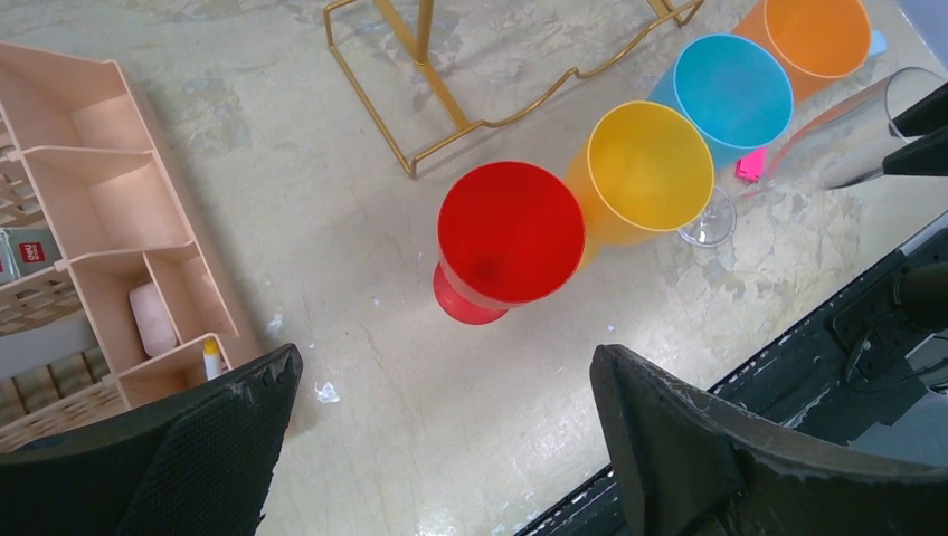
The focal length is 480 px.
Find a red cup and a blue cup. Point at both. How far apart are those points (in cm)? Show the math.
Red cup: pixel (511, 228), depth ≈ 33.5 cm
Blue cup: pixel (722, 86), depth ≈ 35.0 cm
Offset in the image plane ≈ 18.9 cm
Depth offset = 35.0 - 33.5 = 1.5 cm
Distance = √(offset in the image plane² + depth offset²) = √(18.9² + 1.5²) = 19.0 cm
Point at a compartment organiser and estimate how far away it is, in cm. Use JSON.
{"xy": [110, 207], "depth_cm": 36.8}
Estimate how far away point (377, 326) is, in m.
0.41
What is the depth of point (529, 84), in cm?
47.1
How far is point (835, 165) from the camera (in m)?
0.31
